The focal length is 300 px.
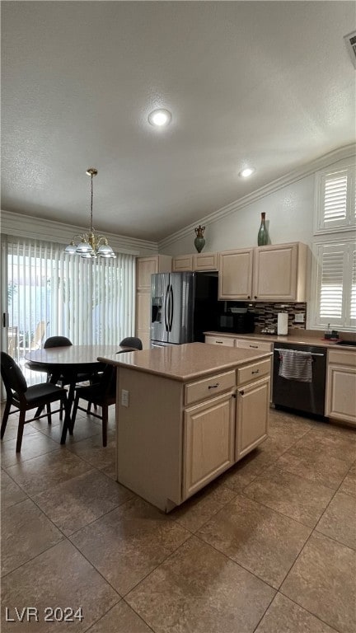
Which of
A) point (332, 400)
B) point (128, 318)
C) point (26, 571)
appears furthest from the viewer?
point (128, 318)

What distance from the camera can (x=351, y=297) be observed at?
3.65 metres

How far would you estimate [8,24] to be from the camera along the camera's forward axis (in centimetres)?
175

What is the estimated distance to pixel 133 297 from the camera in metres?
5.35

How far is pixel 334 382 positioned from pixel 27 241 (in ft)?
13.5

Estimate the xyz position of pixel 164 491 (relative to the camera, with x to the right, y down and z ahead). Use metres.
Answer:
(-0.09, 1.10, 1.87)

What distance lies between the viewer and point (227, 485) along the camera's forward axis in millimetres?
2193

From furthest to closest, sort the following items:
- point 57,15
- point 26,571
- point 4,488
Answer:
point 4,488, point 57,15, point 26,571

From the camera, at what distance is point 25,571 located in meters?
1.45

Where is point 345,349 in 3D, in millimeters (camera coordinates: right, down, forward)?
(1775, 345, 3160)

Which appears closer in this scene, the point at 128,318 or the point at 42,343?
the point at 42,343

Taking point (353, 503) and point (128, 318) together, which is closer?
point (353, 503)

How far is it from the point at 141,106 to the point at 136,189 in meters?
1.26

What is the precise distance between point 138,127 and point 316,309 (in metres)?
2.98

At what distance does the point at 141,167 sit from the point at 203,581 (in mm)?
3509

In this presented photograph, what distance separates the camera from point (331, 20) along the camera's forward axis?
2053 mm

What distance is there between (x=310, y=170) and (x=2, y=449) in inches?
185

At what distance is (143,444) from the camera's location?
1978 millimetres

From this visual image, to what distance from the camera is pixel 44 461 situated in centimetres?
246

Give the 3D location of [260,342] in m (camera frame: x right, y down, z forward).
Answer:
(1.04, 0.33, 3.75)

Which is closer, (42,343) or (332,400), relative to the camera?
(332,400)

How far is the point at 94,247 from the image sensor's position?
2936mm

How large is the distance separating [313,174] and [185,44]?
8.33 ft
